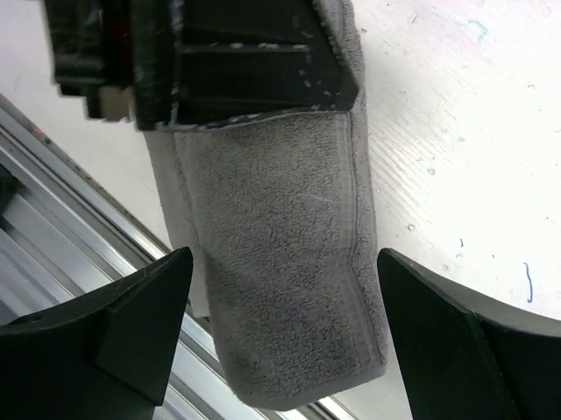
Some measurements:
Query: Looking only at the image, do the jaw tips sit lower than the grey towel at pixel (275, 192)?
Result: yes
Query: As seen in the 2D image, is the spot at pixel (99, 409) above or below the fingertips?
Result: below
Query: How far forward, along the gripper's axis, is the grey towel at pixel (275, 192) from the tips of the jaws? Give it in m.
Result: 0.016 metres
